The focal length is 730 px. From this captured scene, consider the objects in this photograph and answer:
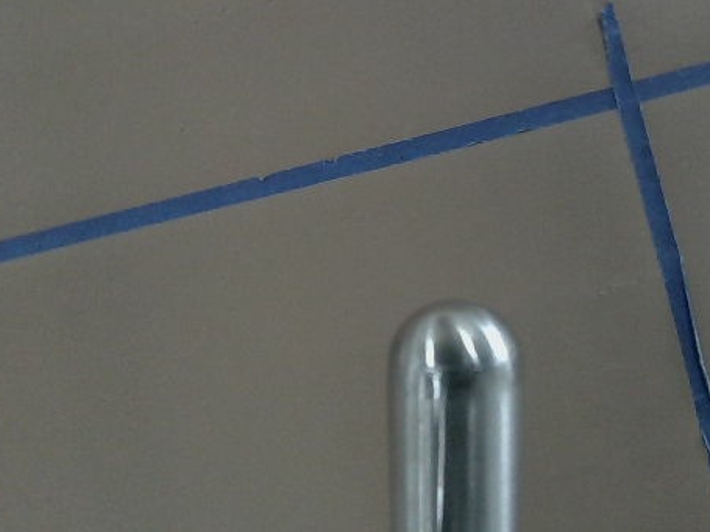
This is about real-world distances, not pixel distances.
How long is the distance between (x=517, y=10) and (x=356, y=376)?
17.8 cm

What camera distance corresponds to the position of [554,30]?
0.319 metres

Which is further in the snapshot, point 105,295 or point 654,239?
point 105,295

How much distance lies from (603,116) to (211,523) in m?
0.251

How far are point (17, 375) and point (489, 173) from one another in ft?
0.753

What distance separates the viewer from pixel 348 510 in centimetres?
32.1

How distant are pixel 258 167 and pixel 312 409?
0.111m

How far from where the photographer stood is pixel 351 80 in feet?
1.070

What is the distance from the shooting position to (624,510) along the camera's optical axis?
31.1 cm

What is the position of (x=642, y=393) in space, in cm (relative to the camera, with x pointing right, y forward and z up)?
(12.6, 31.1, -5.6)

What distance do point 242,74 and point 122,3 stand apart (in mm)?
63

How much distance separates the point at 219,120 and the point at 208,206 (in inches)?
1.53

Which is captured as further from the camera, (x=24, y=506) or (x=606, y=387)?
(x=24, y=506)

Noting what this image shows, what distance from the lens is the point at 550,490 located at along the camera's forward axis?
1.029ft

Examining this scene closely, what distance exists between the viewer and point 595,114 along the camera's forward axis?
31.7cm

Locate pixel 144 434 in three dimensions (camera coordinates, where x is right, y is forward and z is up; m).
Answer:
(-0.094, 0.330, -0.075)

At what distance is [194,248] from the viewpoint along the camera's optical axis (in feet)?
1.084

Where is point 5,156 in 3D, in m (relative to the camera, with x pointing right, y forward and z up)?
(-0.157, 0.339, 0.049)

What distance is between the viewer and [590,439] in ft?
1.026

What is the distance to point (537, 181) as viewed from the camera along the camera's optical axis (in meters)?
0.318
